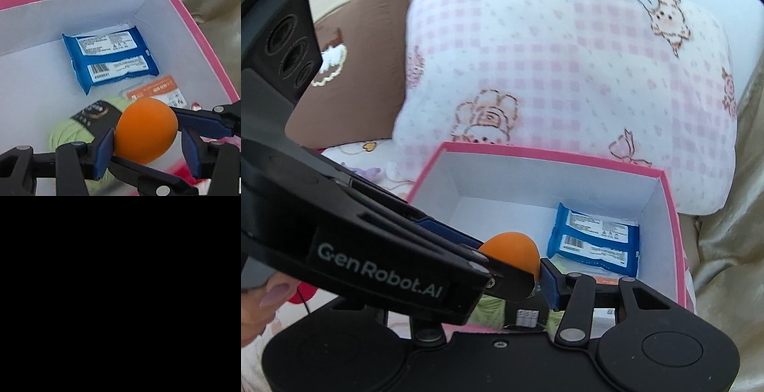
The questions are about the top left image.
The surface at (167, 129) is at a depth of 0.154 meters.
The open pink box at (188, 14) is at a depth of 0.288 meters.
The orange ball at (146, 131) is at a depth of 0.152 meters.
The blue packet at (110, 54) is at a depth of 0.331 meters.
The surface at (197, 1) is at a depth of 0.695 meters.
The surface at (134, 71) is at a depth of 0.332 meters.
